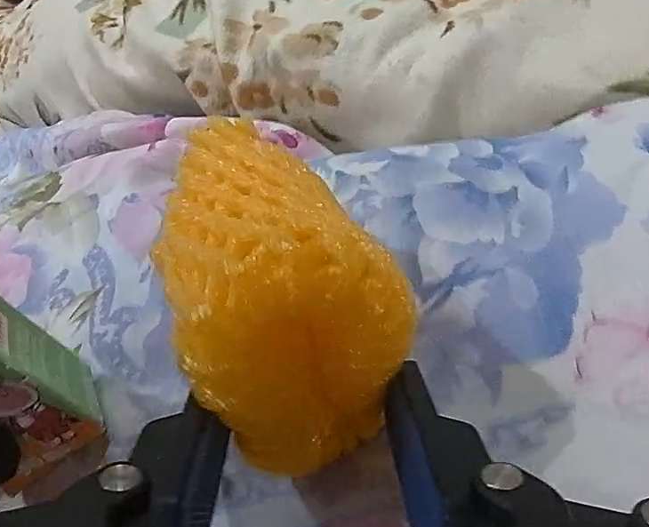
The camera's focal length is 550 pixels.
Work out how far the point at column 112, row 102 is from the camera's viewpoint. It's 40.3 centimeters away.
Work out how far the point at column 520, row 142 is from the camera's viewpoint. It's 18.1 centimeters away.
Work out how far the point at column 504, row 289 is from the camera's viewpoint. It's 14.7 centimeters away.
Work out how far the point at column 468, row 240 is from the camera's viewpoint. It's 16.1 centimeters away.
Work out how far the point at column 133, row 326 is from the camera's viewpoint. It's 18.4 centimeters away.
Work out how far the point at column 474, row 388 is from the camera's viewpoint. It's 13.2 centimeters away.
